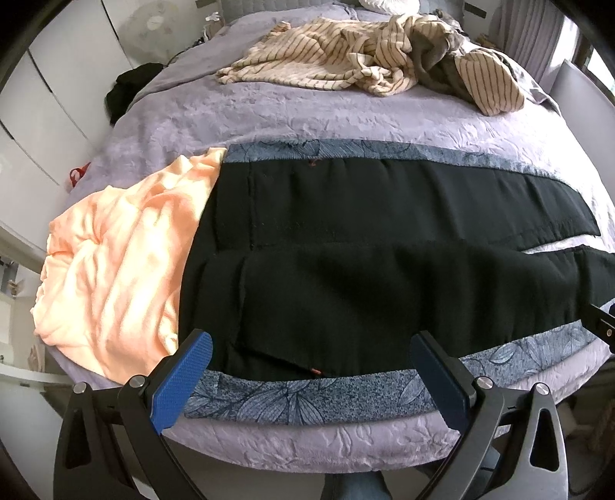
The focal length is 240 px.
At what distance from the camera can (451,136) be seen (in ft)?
1.018

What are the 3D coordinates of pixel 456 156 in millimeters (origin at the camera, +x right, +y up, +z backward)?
(230, 165, -293)

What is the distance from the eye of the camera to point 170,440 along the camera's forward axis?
0.598 feet

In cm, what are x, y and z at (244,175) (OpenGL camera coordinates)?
(-8.5, 11.2, -28.5)

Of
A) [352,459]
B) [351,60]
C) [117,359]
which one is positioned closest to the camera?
[352,459]

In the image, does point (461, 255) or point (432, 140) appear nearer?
point (461, 255)

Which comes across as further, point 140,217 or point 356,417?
point 140,217

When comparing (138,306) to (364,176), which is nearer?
(138,306)

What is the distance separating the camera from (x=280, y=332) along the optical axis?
0.196 meters

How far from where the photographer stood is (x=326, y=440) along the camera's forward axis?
0.175 metres

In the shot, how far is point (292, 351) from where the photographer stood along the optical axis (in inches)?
7.59

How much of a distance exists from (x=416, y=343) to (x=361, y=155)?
27.1 centimetres

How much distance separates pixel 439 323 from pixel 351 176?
199mm

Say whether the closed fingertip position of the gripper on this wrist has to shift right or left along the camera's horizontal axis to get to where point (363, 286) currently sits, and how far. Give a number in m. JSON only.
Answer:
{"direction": "right", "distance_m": 0.047}

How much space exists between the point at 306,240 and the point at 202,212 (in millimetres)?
134

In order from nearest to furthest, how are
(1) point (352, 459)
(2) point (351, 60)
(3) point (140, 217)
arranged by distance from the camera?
(1) point (352, 459) < (3) point (140, 217) < (2) point (351, 60)

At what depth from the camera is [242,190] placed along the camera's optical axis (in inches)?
10.77

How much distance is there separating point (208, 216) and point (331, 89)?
0.356 metres

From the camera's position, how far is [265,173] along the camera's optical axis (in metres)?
0.286

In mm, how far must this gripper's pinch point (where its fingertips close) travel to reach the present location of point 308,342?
73

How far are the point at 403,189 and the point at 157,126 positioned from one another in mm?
539

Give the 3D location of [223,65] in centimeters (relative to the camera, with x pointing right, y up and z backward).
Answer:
(-25.8, 58.8, -49.5)

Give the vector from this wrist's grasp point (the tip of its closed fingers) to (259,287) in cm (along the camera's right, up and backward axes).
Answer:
(-4.5, 1.2, -7.7)

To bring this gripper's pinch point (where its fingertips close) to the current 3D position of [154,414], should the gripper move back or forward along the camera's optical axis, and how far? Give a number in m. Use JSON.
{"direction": "back", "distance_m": 0.079}

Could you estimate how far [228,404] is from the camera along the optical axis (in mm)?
176

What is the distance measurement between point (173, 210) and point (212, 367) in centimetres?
20.5

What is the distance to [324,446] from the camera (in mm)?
173
